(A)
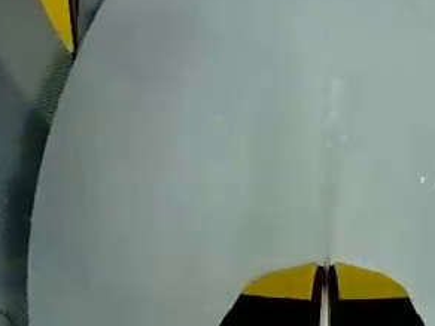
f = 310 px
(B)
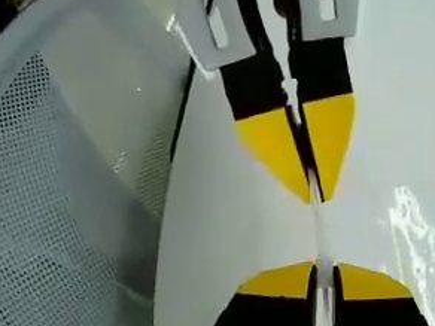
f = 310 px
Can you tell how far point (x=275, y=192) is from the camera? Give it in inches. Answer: 9
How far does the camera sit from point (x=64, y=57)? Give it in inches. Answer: 10
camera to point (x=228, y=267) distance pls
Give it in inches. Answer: 9
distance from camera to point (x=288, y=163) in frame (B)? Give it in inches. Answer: 6
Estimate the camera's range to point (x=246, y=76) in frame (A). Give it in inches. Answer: 11
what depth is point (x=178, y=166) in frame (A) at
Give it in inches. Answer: 9
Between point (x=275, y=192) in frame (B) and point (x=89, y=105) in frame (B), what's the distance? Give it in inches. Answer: 7
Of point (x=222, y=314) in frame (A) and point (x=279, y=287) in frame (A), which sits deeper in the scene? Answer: point (x=222, y=314) in frame (A)
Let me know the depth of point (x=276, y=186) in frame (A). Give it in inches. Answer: 9
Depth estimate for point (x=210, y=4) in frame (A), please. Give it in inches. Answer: 12
